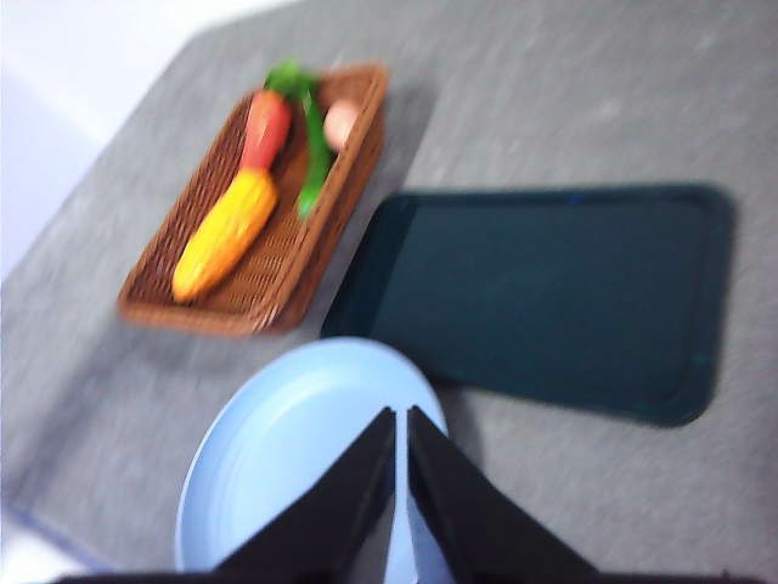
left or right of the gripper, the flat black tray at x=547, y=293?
Right, no doubt.
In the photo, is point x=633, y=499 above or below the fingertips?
Point x=633, y=499 appears below the fingertips in the photo.
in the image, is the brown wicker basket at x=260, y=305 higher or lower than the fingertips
In the image, the brown wicker basket at x=260, y=305 appears higher than the fingertips.
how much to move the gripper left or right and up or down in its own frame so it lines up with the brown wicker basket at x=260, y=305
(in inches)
It's 3.9 in to the left and 3.1 in down.
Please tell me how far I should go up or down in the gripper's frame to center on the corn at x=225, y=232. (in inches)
The up/down offset of the corn at x=225, y=232 from the tool axis, in the end effector's frame, is 2.2 in down.
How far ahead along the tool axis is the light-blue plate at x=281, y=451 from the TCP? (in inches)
About 8.7 in, forward only.
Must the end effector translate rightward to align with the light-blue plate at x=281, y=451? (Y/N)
N.
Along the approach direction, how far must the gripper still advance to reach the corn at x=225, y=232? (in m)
0.370 m from the fingertips.
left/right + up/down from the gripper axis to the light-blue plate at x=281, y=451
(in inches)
In the tool frame, pointing the fingers straight at the light-blue plate at x=281, y=451 calls for a shift of 3.3 in to the left and 7.0 in down.
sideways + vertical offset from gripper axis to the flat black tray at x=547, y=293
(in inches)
To center the flat black tray at x=547, y=293 on the tool axis, the gripper moves 3.8 in to the right and 2.3 in down.
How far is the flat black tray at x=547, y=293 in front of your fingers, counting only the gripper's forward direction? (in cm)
Approx. 22.5 cm.
